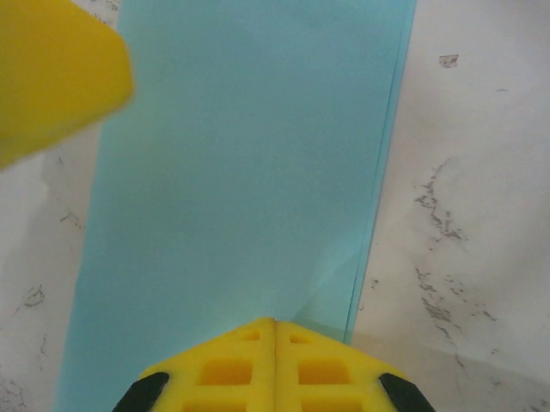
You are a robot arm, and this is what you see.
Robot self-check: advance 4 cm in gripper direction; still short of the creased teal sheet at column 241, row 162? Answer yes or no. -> No
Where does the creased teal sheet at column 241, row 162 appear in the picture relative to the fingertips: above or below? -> Above
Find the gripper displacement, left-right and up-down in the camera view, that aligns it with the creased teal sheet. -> Left 1.0 cm, then up 4.4 cm
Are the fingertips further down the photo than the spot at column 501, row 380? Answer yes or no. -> No
